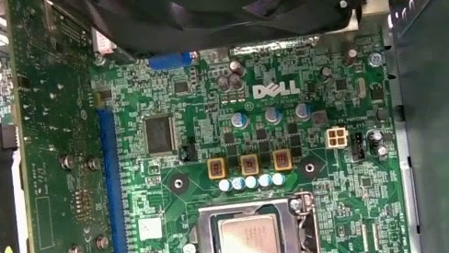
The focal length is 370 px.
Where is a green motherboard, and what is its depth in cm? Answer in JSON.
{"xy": [244, 129], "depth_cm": 20.8}
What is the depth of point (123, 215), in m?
0.210
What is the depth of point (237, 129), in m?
0.208
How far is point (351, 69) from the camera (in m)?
0.205
